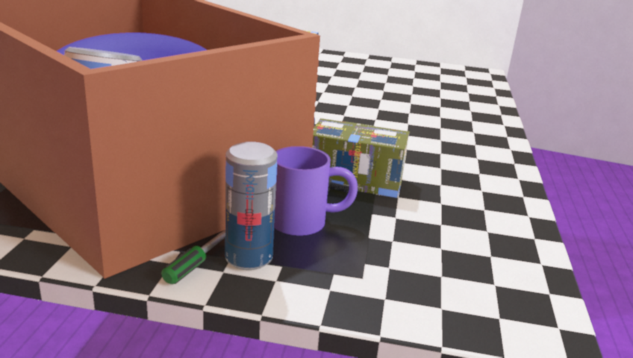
<question>Please determine how far apart the mug located at (306, 190) and the can located at (250, 204) are.
Options: 10.5 centimetres | 17.0 centimetres</question>
<answer>10.5 centimetres</answer>
<question>How much greater is the camera distance to the surface at (384, 68) than to the screwdriver located at (188, 261)?
Options: 40.7 centimetres | 150.0 centimetres | 287.9 centimetres | 78.2 centimetres</question>
<answer>78.2 centimetres</answer>
<question>What's the 3D distance the surface at (63, 239) to the box located at (364, 154)?
Options: 73.8 centimetres | 39.2 centimetres</question>
<answer>39.2 centimetres</answer>
<question>Is it more than 90 centimetres from the camera to the mug located at (306, 190)?
Options: Yes | No</question>
<answer>No</answer>
<question>closer one? the can located at (250, 204) / the box located at (364, 154)
Options: the box | the can</question>
<answer>the can</answer>
<question>Estimate depth: the surface at (229, 1).
Options: 154.3 centimetres | 286.6 centimetres</question>
<answer>154.3 centimetres</answer>
<question>Is the surface at (506, 182) more than 47 centimetres from where the picture was taken?
Options: No | Yes</question>
<answer>Yes</answer>
<question>What is the depth value of the surface at (221, 217)?
Options: 109.0 centimetres | 162.5 centimetres | 73.1 centimetres</question>
<answer>73.1 centimetres</answer>
